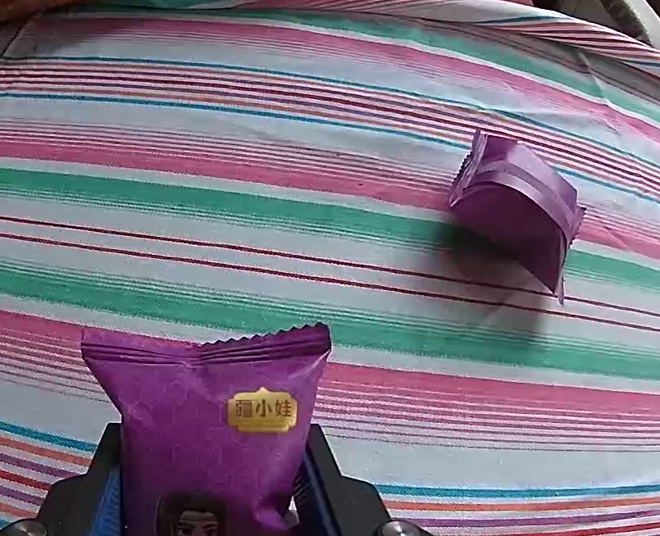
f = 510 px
**Question:** Please identify which of the spot at (256, 99) and the spot at (150, 426) is nearest the camera.
**Answer:** the spot at (150, 426)

**Question:** Please identify which of the spot at (211, 165) and the spot at (263, 73) is nearest the camera.
**Answer:** the spot at (211, 165)

**Question:** Please identify which of the spot at (494, 107) and the spot at (471, 450) is nearest the camera.
**Answer:** the spot at (471, 450)

**Question:** what is distance of the spot at (96, 395) to the camera
**Answer:** approximately 13.9 cm

**Question:** Tell me the distance between the spot at (211, 165) and the spot at (471, 450).
**Answer:** approximately 14.4 cm

